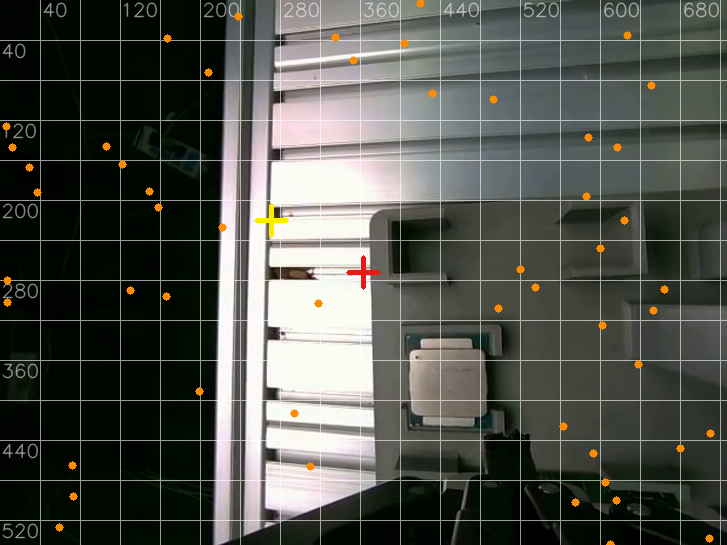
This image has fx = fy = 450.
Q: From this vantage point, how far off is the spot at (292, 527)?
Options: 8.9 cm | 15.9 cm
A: 8.9 cm
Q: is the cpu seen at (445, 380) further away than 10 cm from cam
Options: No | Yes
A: Yes
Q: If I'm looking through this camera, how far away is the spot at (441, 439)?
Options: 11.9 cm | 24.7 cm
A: 24.7 cm
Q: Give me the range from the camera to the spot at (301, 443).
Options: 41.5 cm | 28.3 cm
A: 28.3 cm
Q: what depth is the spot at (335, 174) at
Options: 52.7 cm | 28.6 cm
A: 28.6 cm
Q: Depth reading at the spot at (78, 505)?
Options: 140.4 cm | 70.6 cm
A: 140.4 cm
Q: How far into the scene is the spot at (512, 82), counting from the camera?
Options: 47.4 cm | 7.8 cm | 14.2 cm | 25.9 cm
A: 25.9 cm
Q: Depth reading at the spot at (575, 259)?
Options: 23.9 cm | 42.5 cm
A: 23.9 cm
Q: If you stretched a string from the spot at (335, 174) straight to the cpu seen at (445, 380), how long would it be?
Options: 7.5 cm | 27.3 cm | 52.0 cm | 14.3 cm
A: 14.3 cm
